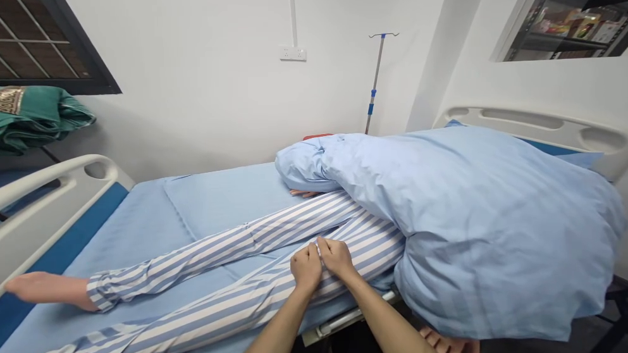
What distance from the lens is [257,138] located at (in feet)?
5.067

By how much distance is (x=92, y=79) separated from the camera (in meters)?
1.009

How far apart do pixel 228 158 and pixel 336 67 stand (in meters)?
1.190

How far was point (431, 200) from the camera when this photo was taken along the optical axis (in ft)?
1.301

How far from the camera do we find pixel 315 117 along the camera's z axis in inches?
57.05

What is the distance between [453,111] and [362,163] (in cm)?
137.8

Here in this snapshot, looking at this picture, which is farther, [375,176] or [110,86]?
[110,86]

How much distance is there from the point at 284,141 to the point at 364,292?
4.545 ft

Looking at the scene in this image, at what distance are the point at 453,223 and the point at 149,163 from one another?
186.6cm

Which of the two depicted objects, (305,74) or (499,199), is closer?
(499,199)

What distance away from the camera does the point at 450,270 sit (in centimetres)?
36.9

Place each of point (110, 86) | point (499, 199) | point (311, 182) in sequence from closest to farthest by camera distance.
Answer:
point (499, 199)
point (311, 182)
point (110, 86)

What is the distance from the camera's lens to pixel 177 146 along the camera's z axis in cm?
154.4

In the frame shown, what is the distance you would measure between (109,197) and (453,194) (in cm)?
117.1

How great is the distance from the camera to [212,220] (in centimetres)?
76.0

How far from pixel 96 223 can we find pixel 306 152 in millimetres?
804

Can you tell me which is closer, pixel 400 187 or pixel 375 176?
pixel 400 187

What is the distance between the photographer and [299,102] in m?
1.398

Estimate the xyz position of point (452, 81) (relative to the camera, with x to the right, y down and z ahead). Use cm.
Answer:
(99.6, -90.4, 129.3)

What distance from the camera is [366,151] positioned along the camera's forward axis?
580mm

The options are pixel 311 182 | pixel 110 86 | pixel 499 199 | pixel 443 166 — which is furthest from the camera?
pixel 110 86

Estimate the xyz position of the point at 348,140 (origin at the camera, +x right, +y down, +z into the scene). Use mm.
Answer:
(125, -172, 690)

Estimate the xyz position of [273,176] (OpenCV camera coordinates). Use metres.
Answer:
(-0.207, -0.004, 1.030)
